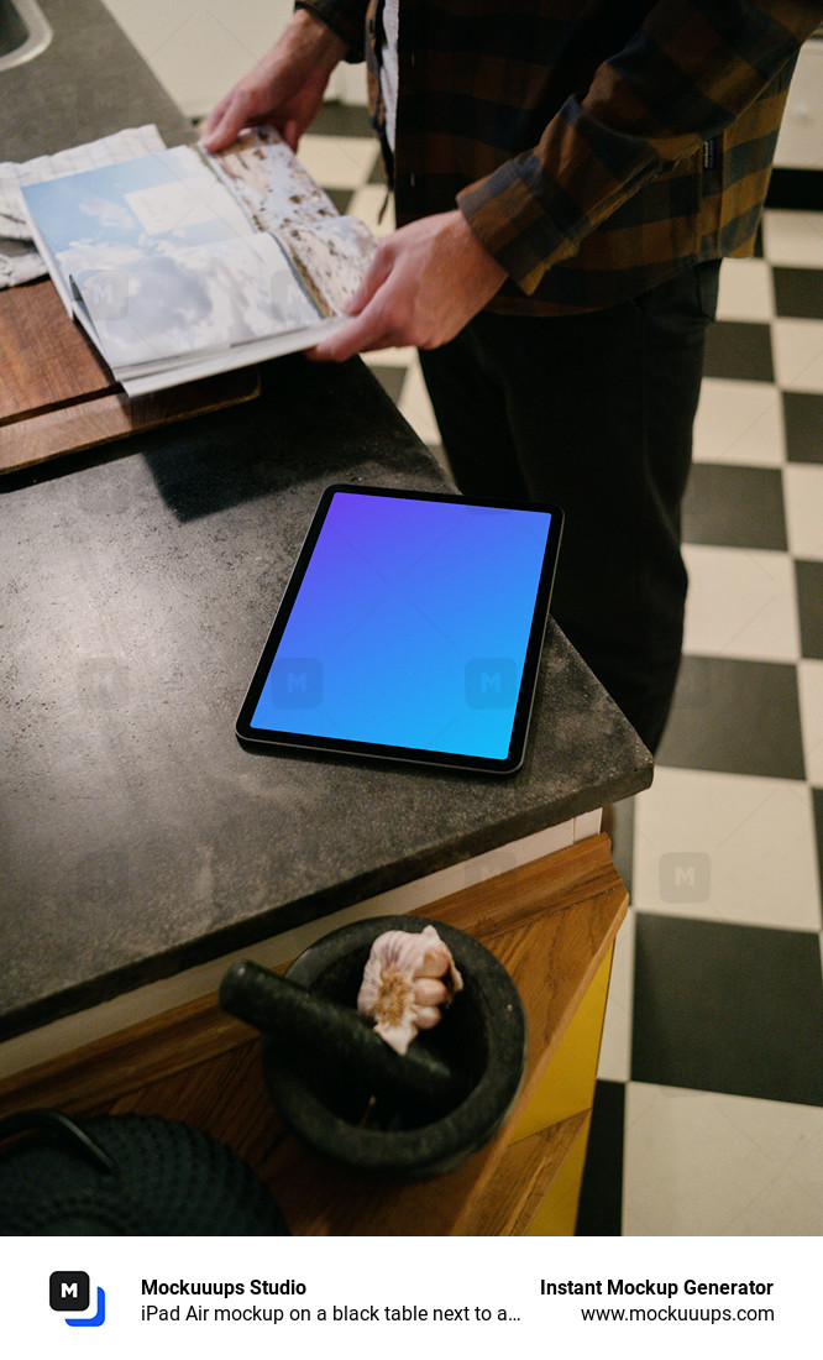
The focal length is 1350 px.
Prompt: Width of the stone pestle at [339, 1041] please. [mm]
Response: 47 mm

Prompt: Teleop here, how wide is the mortar and pestle at [368, 1072] so I can set the jaws in mm?
Response: 163 mm

Prompt: How far into the scene is the stone pestle at [339, 1041], counting from the camera in mm?
Response: 849 mm

Prompt: In the real world, how long is the stone pestle at [339, 1041] in mm?
Response: 167 mm

